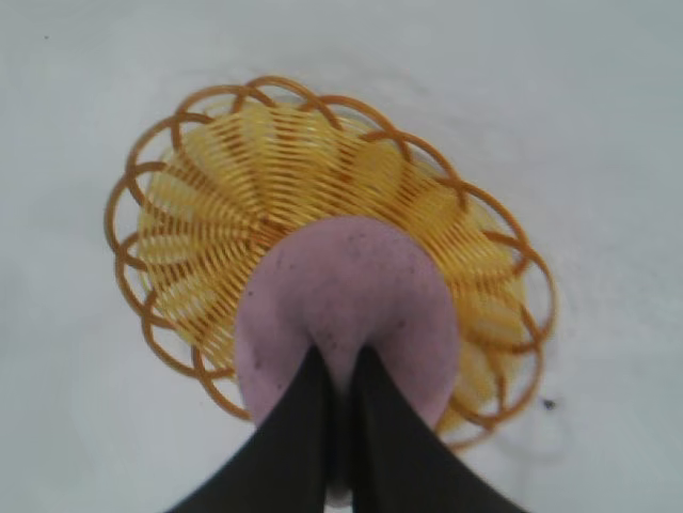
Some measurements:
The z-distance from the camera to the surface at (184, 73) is 249 millimeters.
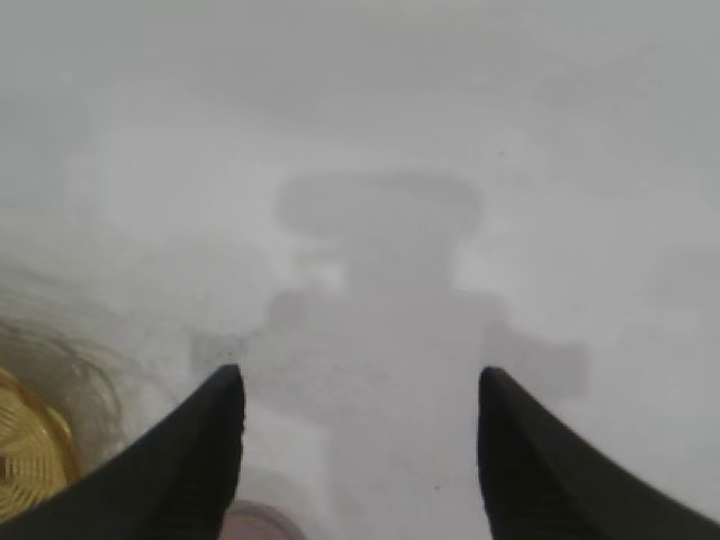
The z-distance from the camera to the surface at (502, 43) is 244 millimeters.
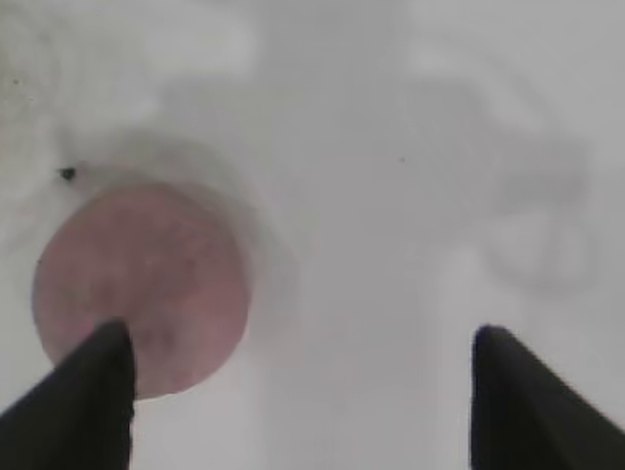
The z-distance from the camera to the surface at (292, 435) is 286 millimeters.
